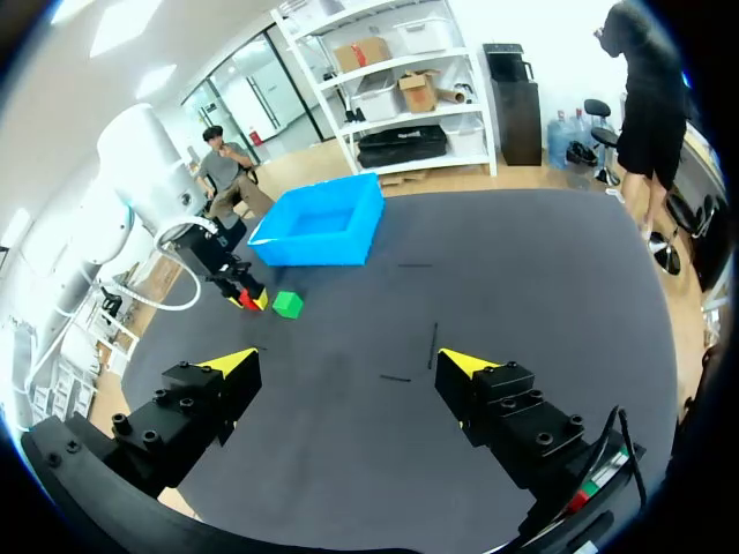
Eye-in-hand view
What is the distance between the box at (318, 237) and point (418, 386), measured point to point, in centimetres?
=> About 24.4 cm
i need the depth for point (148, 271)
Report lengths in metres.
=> About 2.409 m
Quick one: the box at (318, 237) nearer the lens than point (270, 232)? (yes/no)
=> Yes
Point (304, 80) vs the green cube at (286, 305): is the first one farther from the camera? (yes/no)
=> Yes
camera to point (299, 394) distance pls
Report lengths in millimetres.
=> About 278 mm
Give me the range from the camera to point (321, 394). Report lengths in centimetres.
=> About 26.8 cm
